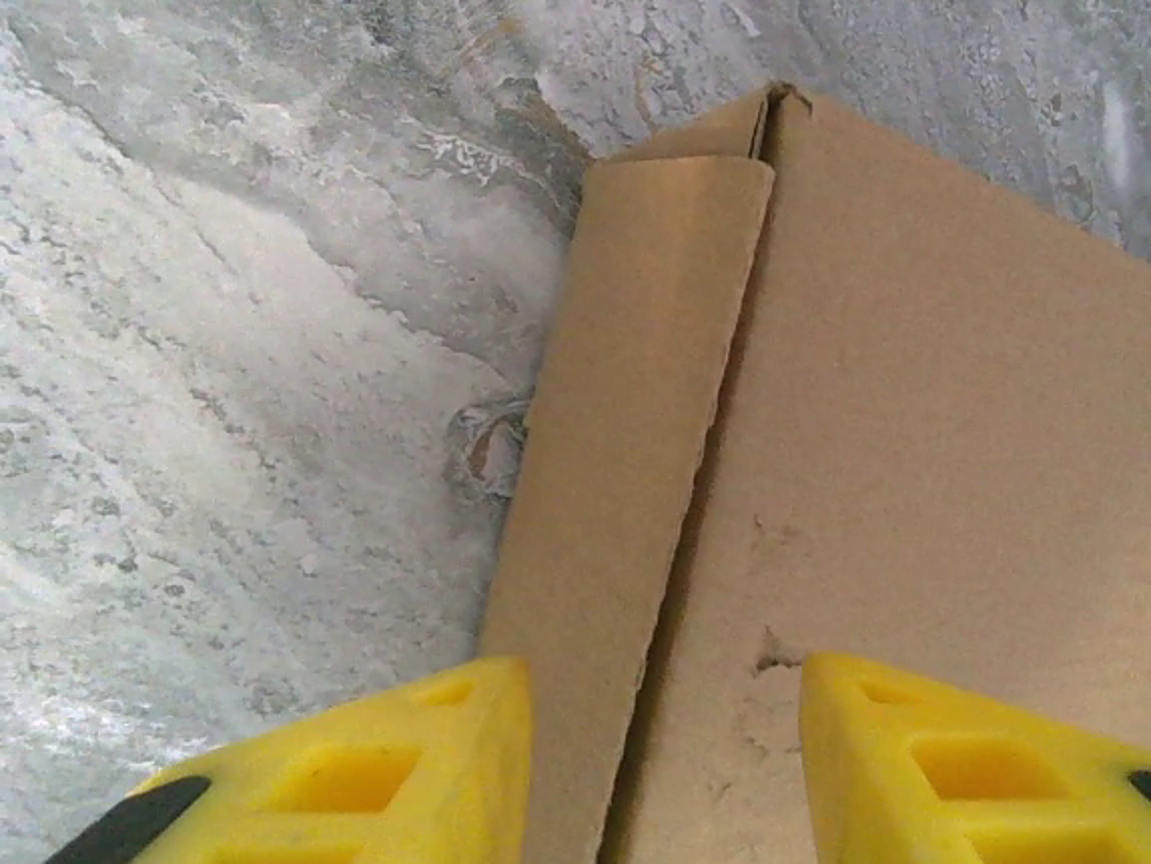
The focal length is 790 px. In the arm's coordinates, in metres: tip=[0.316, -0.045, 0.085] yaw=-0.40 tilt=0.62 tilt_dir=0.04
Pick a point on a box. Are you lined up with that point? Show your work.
Box: pixel (863, 409)
Going straight down, the gripper lands at: (460, 521)
Error right in the picture ≈ 0.047 m
Error up in the picture ≈ 0.027 m
Picture right, in the arm's axes = (cos(yaw), sin(yaw)) = (cos(-0.40), sin(-0.40)) = (0.921, -0.389)
Picture up, in the arm's axes = (-sin(yaw), cos(yaw)) = (0.389, 0.921)
Move = error right × picture right + error up × picture up = 0.047 × (0.921, -0.389) + 0.027 × (0.389, 0.921) = (0.054, 0.007) m
Target = tip + move = (0.316, -0.045) + (0.054, 0.007) = (0.370, -0.038) m
Length of the move = √(0.054² + 0.007²) = 0.054 m
Lined up (within 0.02 m)? 0.054 ≥ 0.02, so no
